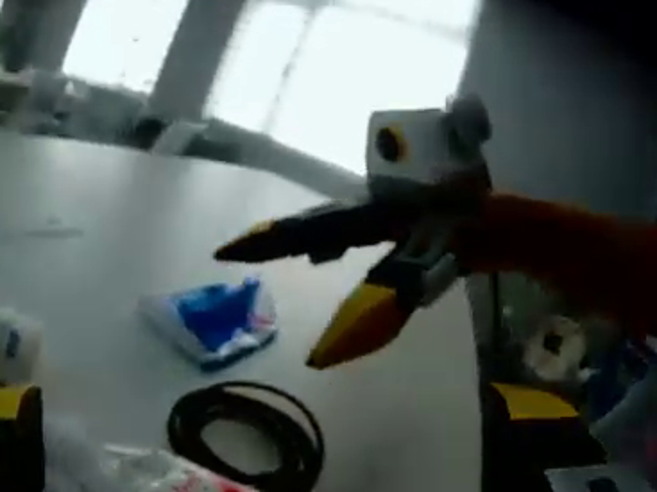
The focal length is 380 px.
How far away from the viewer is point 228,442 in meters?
0.24

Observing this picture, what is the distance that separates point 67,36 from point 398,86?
12.629 feet

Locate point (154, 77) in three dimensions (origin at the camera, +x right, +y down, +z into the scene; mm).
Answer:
(-1478, -1491, 2847)

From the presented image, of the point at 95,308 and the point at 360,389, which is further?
the point at 360,389

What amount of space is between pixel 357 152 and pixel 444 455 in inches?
88.33

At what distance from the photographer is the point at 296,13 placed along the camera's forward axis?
2430 millimetres

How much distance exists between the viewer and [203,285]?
0.47 metres

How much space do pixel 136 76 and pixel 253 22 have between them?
1.26m

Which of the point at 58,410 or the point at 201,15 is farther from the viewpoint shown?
the point at 201,15

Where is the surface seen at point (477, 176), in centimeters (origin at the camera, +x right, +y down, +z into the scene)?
(10.0, -4.4, 23.5)

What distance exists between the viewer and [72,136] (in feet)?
6.76

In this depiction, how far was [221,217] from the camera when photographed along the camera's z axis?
2.667ft

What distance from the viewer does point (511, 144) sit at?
208.6 centimetres

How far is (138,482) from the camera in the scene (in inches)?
5.58

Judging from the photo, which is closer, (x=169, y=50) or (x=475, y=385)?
(x=475, y=385)

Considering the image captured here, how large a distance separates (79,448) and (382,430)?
0.891ft

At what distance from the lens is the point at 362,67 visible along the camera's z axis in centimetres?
234.0

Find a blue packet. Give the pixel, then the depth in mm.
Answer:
(215, 313), 353 mm
